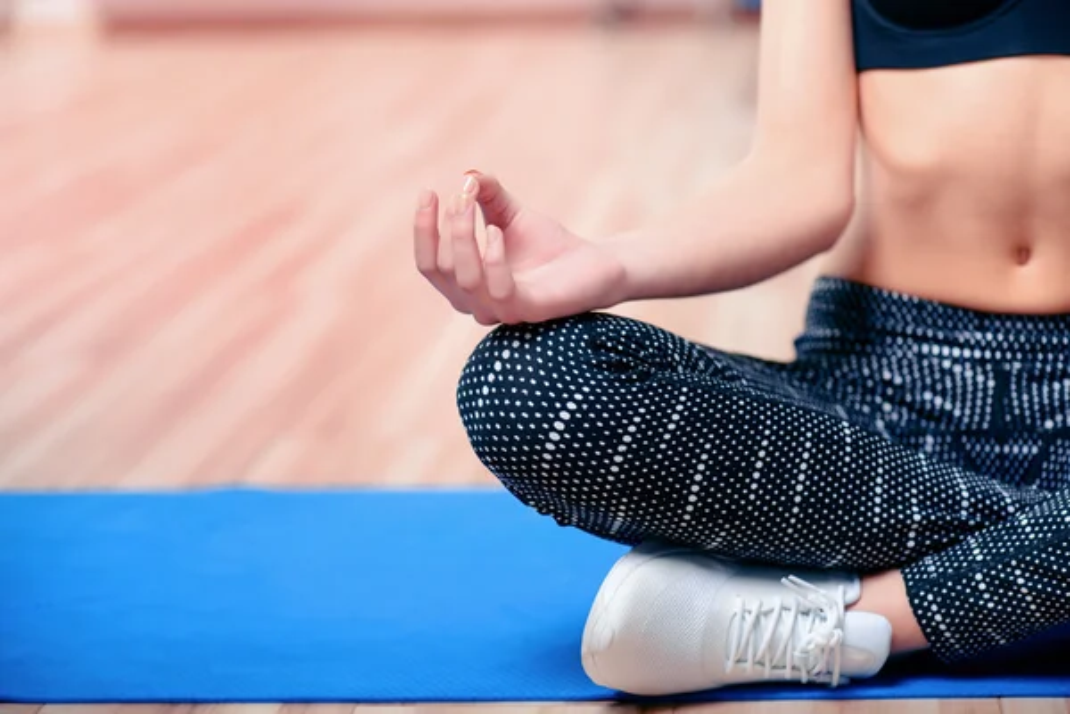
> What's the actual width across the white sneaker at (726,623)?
Approximately 9 cm
